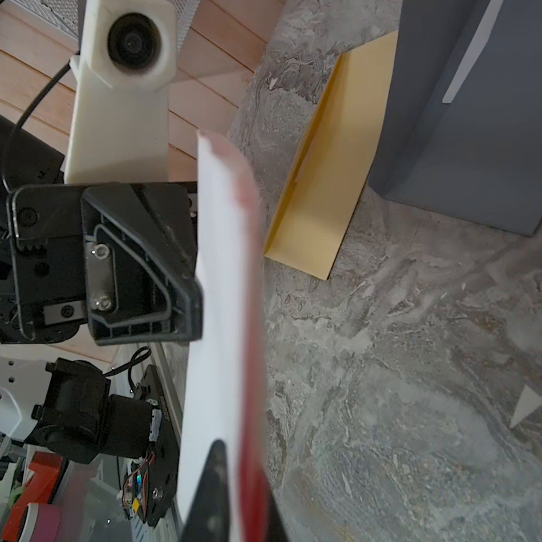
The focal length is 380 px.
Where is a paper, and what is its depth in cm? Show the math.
Position in the image: (335, 155)
Endpoints: (294, 267), (378, 39)
Span in pixels = √((378 − 294)² + (267 − 39)²) = 243 px
True span ≈ 21.9 cm
Distance = focal length × true span ÷ span in pixels = 380 × 21.9 ÷ 243 = 34.2 cm
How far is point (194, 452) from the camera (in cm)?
12.7
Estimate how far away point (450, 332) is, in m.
0.21
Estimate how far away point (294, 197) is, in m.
0.40
